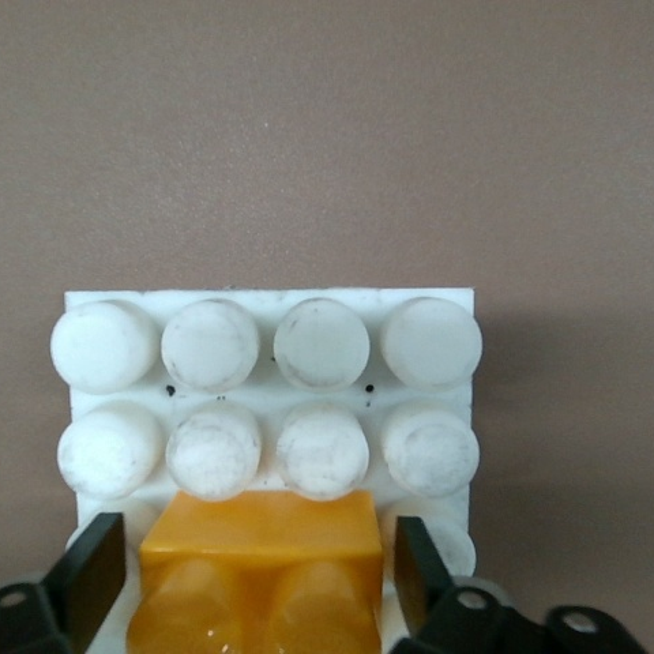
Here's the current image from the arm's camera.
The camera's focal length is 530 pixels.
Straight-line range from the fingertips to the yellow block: 2.6 cm.
